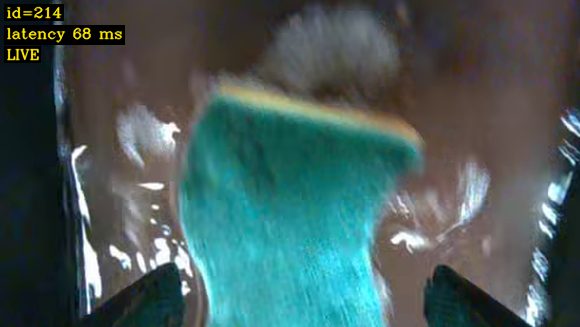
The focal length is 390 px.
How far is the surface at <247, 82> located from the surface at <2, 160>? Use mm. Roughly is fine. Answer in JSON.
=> {"result_mm": 73}
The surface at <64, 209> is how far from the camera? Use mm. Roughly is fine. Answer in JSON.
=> {"result_mm": 135}
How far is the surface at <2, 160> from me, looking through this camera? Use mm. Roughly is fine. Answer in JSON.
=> {"result_mm": 107}
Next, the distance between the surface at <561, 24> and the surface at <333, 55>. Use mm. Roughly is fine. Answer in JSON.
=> {"result_mm": 79}
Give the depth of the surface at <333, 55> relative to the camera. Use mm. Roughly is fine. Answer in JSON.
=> {"result_mm": 128}
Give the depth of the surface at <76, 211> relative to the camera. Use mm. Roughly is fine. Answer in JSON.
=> {"result_mm": 140}
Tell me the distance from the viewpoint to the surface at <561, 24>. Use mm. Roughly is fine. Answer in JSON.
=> {"result_mm": 125}
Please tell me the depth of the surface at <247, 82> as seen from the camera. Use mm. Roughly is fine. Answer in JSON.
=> {"result_mm": 130}
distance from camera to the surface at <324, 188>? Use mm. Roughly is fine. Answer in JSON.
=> {"result_mm": 135}
